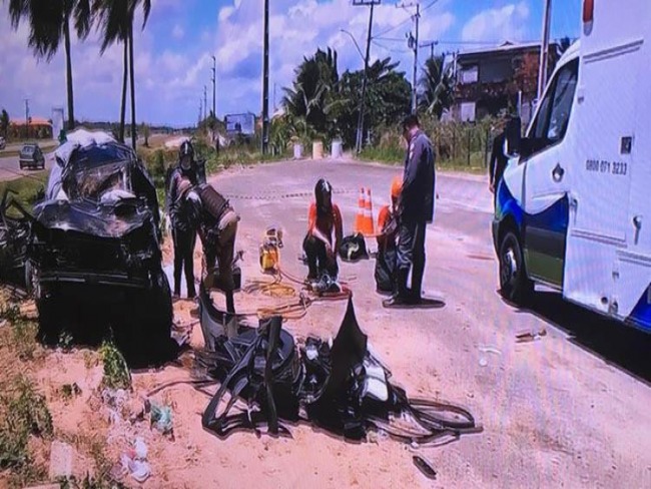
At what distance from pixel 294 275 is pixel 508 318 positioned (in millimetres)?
3462

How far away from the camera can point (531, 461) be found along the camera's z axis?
494 centimetres

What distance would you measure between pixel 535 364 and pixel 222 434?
3157 millimetres

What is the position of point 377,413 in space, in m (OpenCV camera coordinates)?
(0.37, 1.22, 5.51)

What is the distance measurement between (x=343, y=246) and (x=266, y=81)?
3391 centimetres

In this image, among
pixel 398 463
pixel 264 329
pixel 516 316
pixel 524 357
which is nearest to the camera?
pixel 398 463

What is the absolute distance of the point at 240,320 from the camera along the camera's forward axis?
7.71 m

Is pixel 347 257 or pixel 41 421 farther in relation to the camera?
pixel 347 257

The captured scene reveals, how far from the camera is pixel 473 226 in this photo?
662 inches

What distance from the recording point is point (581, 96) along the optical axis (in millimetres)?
7148

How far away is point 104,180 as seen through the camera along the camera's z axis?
8.04m

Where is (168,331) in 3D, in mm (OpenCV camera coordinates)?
(-1472, 814, 7168)

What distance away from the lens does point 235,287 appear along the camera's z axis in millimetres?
9328

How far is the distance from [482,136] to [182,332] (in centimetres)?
2904

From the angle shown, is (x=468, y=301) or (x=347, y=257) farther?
(x=347, y=257)

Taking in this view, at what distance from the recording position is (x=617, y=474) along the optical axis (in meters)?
4.79

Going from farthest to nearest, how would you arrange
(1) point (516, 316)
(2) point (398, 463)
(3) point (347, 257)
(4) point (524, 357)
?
(3) point (347, 257) → (1) point (516, 316) → (4) point (524, 357) → (2) point (398, 463)

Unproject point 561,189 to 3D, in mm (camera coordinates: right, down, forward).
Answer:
(2330, -539, 7539)

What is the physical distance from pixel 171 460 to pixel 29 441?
89 cm

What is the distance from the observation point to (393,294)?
928cm

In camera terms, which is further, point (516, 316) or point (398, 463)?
point (516, 316)

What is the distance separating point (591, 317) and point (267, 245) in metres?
4.55

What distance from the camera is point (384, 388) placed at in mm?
5590
